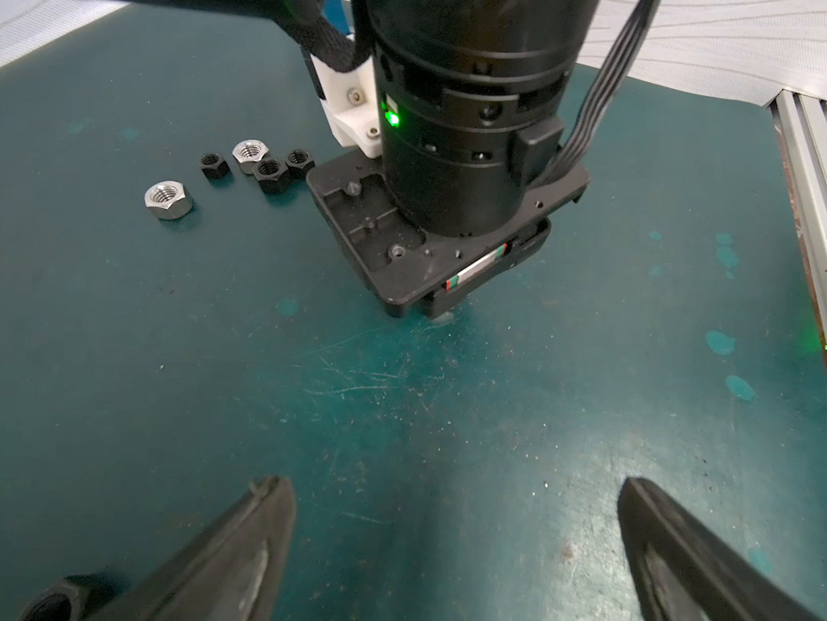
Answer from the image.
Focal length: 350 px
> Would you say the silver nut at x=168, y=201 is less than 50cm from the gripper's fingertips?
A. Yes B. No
A
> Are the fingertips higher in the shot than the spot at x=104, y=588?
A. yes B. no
A
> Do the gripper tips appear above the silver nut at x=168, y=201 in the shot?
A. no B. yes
A
